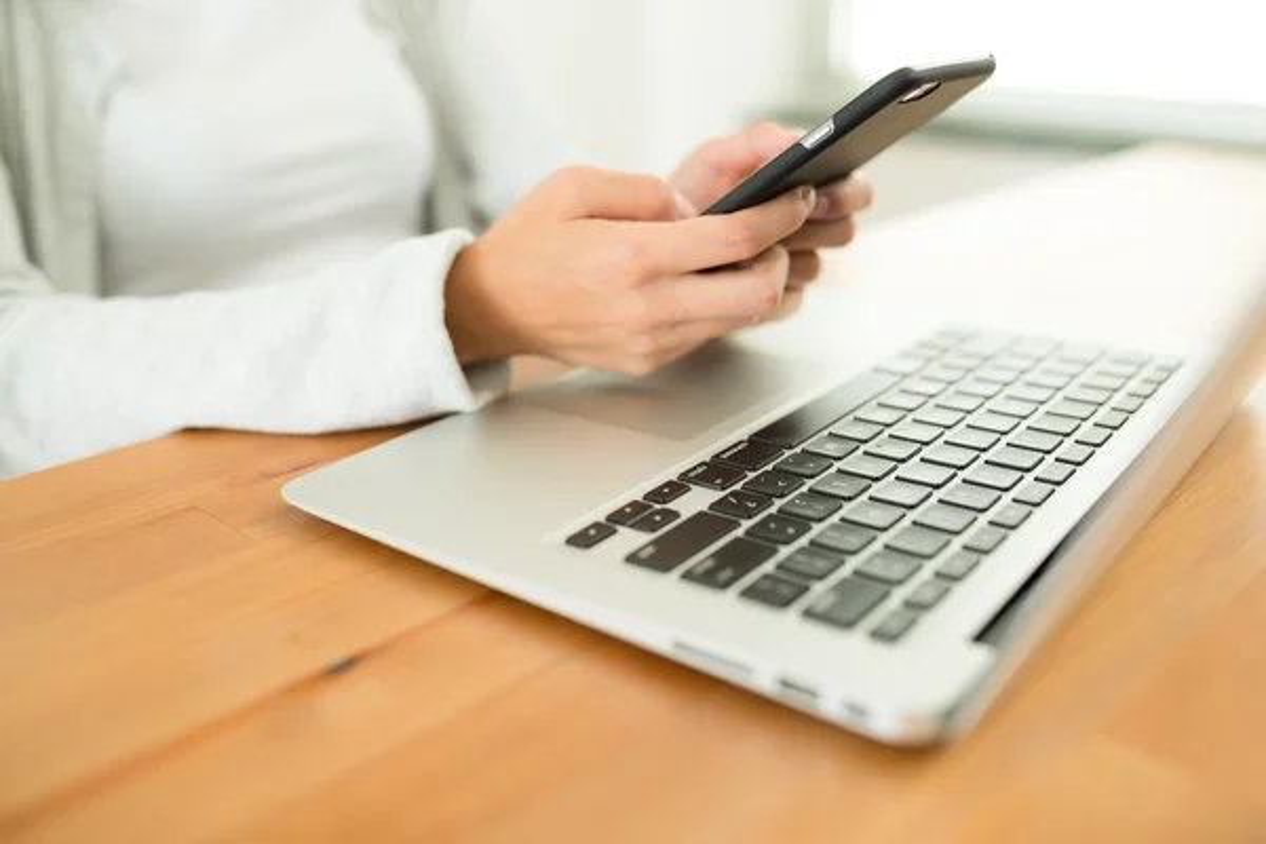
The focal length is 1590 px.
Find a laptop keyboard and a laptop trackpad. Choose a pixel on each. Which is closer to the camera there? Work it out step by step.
Laptop keyboard: pixel (891, 480), depth: about 51.1 cm
Laptop trackpad: pixel (680, 391), depth: about 61.0 cm
Compare the depths: 51.1 < 61.0
Answer: laptop keyboard
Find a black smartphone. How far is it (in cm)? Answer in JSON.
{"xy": [859, 129], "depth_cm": 55.9}
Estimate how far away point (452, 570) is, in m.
0.49
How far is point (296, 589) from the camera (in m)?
0.49
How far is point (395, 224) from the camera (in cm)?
91.0
